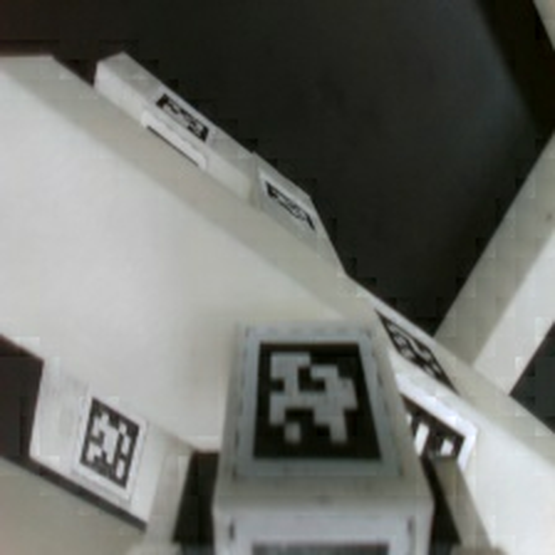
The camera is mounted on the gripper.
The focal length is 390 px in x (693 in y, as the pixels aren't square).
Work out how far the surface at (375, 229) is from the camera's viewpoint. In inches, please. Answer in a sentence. The distance from the camera to the surface at (375, 229) is 7.5 inches.
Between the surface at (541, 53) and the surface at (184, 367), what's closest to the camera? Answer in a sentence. Checking the surface at (541, 53) against the surface at (184, 367), the one with less depth is the surface at (184, 367).
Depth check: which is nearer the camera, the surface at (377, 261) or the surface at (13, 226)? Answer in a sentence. Of the two, the surface at (377, 261) and the surface at (13, 226), the one nearest the camera is the surface at (13, 226).
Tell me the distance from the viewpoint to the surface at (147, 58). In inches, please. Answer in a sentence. The range from the camera to the surface at (147, 58) is 6.6 inches.
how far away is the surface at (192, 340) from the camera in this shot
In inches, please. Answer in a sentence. The estimated depth of the surface at (192, 340) from the camera is 3.4 inches.
